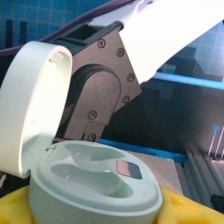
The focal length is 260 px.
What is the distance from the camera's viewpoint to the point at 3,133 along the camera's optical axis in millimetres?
73

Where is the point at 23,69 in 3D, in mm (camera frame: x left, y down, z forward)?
(26, -12, 74)

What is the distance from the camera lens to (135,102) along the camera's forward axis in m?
0.746

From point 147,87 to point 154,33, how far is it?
0.529 metres

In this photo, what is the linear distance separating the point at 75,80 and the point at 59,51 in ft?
0.278

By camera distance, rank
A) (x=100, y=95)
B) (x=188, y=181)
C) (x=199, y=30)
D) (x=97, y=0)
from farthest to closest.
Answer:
(x=97, y=0) → (x=188, y=181) → (x=199, y=30) → (x=100, y=95)

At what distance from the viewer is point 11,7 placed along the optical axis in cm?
70.2

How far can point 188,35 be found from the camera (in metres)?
0.227

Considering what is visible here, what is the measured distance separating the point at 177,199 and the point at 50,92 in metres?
0.060

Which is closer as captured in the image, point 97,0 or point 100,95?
point 100,95

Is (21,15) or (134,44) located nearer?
(134,44)

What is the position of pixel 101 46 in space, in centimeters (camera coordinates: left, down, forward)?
(0.7, -4.5, 17.8)

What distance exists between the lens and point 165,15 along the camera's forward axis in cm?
20.8

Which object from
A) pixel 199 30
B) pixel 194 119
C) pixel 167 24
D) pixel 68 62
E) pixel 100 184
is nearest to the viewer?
pixel 100 184

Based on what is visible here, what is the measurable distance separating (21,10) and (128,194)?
74.3cm

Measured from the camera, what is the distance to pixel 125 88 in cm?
20.0

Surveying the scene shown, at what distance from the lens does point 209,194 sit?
578 mm

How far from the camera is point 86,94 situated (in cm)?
17.1

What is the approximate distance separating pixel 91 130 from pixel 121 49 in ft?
0.203

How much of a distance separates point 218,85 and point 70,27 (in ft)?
1.915

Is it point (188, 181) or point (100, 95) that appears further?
point (188, 181)

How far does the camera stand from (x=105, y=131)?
779 millimetres

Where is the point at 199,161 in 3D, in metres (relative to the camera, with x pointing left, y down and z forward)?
(-0.234, 0.132, 0.721)
